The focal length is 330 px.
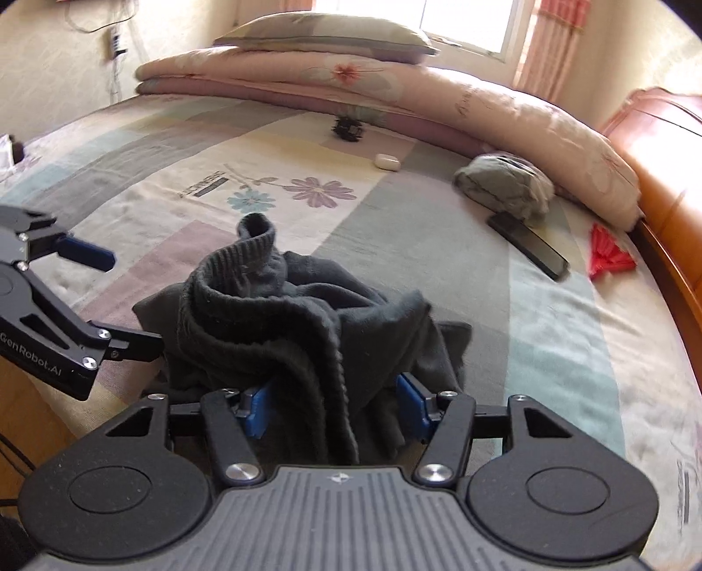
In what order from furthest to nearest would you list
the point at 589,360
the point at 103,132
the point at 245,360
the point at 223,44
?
the point at 223,44, the point at 103,132, the point at 589,360, the point at 245,360

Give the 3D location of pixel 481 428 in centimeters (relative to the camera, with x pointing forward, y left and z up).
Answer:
(8.7, -4.0, -3.7)

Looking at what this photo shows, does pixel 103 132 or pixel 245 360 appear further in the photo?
pixel 103 132

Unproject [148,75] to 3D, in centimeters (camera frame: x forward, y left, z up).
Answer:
(90.1, 81.6, 93.7)

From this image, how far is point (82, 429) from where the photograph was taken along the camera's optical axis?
186mm

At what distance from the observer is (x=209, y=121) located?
0.690m

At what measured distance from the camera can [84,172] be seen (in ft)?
1.478

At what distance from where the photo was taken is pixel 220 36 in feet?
2.419

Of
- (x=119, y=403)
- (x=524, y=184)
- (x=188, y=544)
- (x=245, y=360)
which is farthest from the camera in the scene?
(x=524, y=184)

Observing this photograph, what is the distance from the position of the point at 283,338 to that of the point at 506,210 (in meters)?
0.556

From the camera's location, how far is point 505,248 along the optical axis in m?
0.468

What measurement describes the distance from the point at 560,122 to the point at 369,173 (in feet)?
1.985

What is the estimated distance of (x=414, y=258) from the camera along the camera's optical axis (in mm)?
400

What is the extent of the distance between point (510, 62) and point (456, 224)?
6.851 feet

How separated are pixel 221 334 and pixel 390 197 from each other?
442mm

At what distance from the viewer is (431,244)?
43.0 centimetres

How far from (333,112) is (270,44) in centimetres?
33.3

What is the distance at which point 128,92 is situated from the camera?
47.36 inches

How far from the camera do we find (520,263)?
0.444 m

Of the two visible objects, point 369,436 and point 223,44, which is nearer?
point 369,436

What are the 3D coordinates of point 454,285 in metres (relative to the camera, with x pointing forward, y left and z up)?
(0.376, -0.128, 0.023)

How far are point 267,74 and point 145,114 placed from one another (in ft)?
1.288

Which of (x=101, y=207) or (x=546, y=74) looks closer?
(x=101, y=207)
